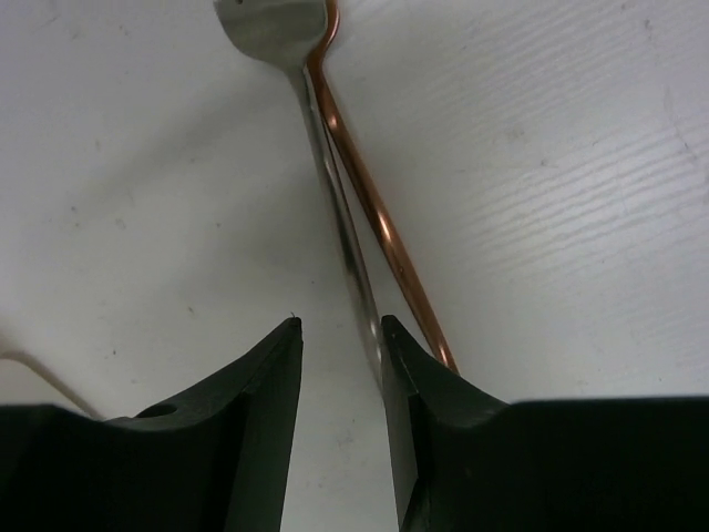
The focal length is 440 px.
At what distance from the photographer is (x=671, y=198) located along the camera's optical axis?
13.9cm

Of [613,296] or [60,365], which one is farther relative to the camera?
[60,365]

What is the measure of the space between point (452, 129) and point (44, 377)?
0.223 m

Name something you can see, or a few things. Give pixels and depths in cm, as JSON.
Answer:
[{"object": "copper utensil", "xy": [379, 222], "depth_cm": 15.3}, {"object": "silver utensil", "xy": [267, 27], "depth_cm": 11.4}]

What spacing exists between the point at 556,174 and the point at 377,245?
6.4 centimetres

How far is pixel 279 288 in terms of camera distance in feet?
0.570

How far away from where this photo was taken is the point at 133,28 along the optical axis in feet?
0.433

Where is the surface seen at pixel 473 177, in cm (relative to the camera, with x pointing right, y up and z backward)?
(3.8, 3.0, -14.3)

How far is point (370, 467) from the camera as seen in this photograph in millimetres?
222

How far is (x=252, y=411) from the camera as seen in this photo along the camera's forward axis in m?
0.078

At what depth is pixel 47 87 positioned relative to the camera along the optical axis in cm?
14.4

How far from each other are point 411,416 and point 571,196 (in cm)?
10.8

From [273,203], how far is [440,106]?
65mm

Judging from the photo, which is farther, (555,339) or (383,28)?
(555,339)

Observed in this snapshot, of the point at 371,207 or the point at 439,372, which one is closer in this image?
the point at 439,372

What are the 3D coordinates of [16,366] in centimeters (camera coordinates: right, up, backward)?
(-16.0, -4.6, -20.3)

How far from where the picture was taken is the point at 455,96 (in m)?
0.132

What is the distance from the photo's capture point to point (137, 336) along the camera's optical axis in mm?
196
